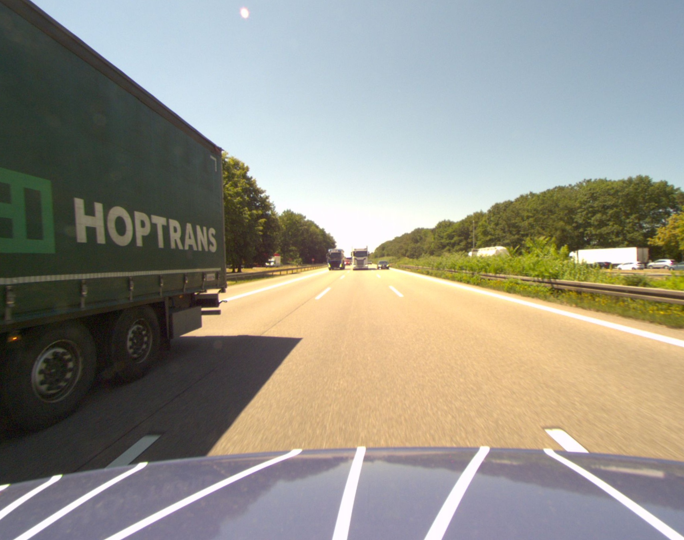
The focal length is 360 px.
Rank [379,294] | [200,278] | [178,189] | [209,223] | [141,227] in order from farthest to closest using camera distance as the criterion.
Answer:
[379,294]
[209,223]
[200,278]
[178,189]
[141,227]

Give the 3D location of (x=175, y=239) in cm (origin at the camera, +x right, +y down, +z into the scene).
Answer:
(-259, -47, 586)

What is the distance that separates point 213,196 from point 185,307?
2.28 m

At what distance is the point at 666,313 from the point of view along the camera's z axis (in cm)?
767

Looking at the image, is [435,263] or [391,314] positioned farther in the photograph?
[435,263]

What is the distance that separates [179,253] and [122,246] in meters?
1.39

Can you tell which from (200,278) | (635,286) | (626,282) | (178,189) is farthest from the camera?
(626,282)

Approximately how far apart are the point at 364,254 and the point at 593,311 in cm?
4789

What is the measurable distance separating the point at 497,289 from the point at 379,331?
10.2m

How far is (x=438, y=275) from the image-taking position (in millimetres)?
29791

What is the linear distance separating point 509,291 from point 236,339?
11.8 metres

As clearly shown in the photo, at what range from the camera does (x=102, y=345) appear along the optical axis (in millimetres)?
4610

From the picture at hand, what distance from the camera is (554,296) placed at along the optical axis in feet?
42.9

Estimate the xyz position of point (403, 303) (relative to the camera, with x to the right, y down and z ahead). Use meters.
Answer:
(2.27, 1.23, 13.20)

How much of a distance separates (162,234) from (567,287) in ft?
39.1

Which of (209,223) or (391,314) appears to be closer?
(209,223)

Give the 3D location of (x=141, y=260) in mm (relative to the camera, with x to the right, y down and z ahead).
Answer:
(-2652, -132, 5016)

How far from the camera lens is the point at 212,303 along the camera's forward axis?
25.8ft

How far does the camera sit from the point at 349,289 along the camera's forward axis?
68.2 feet

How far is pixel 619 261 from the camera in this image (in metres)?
66.6

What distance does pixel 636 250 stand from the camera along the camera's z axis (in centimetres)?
6330

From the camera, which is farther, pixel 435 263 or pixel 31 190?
pixel 435 263

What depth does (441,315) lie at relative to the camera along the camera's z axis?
10.3 m
